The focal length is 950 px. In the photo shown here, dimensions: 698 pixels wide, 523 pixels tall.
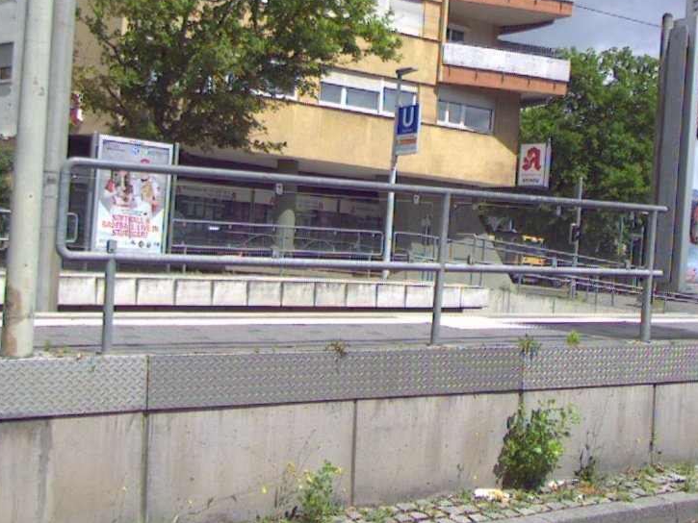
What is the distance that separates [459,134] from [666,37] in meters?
27.0

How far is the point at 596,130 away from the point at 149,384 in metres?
39.2

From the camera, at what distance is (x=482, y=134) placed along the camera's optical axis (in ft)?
112

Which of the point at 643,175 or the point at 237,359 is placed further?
the point at 643,175

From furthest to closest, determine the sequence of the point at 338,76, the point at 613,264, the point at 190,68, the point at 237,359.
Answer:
the point at 338,76 > the point at 190,68 > the point at 613,264 > the point at 237,359

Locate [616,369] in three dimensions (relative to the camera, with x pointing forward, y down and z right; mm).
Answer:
(6300, 685, 1754)

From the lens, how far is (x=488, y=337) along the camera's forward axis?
5810mm

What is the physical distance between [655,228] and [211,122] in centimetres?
1923

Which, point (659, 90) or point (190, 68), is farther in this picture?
point (190, 68)

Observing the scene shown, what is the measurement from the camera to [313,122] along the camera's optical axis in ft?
100

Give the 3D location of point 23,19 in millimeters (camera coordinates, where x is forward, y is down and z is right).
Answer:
(4182, -1037, -1454)

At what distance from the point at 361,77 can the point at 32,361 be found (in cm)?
2806

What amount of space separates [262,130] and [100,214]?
47.5ft

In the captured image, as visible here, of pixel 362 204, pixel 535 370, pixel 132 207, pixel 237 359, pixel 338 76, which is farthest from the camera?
pixel 362 204

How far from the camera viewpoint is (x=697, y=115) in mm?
6735

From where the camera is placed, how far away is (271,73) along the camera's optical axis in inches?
928

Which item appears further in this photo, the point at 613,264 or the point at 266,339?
the point at 613,264

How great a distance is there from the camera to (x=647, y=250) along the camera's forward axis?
681 cm

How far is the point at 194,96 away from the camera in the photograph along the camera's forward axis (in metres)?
23.5

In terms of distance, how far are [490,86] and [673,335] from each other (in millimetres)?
28381

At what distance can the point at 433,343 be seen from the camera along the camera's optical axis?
5.41m

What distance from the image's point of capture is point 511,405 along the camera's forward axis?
5.75 m

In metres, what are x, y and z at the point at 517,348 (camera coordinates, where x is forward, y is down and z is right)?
(5.84, 0.51, 1.03)
